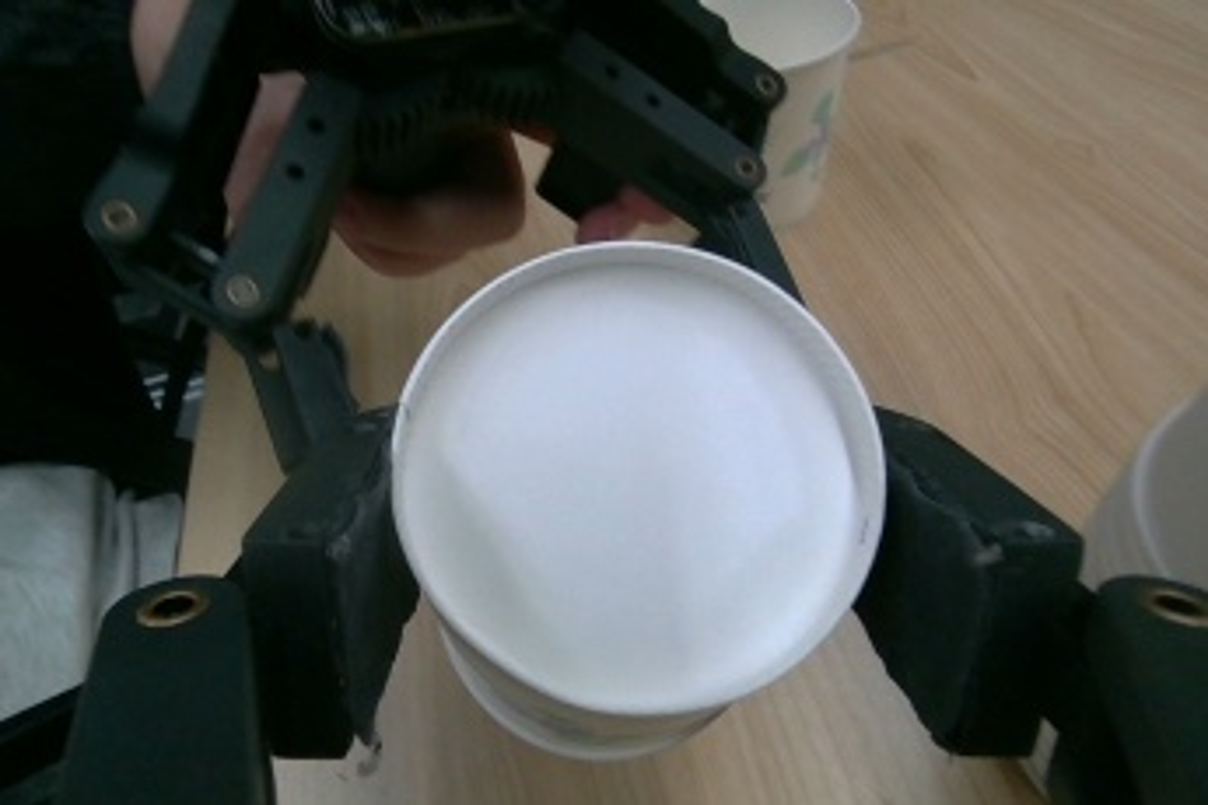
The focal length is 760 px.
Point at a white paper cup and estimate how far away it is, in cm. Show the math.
Location: (639, 449)
Endpoints: (497, 280), (761, 684)
Size in pixels = sqrt((761 - 497)**2 + (684 - 280)**2) = 483 px
Physical size ~ 5.5 cm
Distance from the camera = focal length * physical size / size in pixels = 760 * 5.5 / 483 = 8.7 cm
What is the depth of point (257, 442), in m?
0.315
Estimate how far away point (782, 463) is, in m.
0.089
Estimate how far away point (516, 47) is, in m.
0.149
